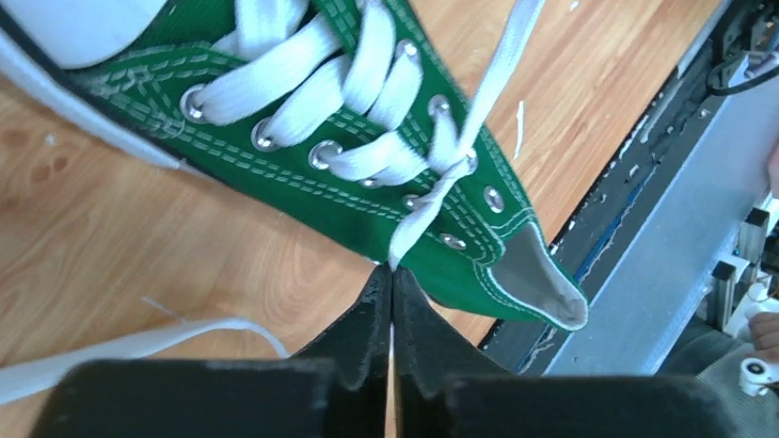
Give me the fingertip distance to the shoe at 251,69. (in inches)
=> approx. 3.0 inches
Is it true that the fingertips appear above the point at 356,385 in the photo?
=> yes
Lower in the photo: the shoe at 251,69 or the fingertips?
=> the fingertips
